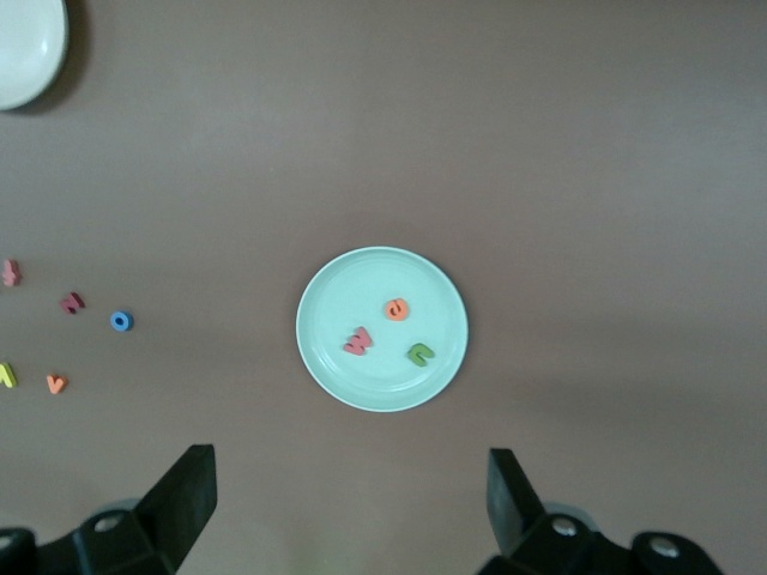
Moving straight along its axis, the tool tip reaches the level of the blue plate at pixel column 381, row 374 after 39.2 centimetres.
The arm's lateral step to align the jaws with the blue plate is 0.9 centimetres to the right.
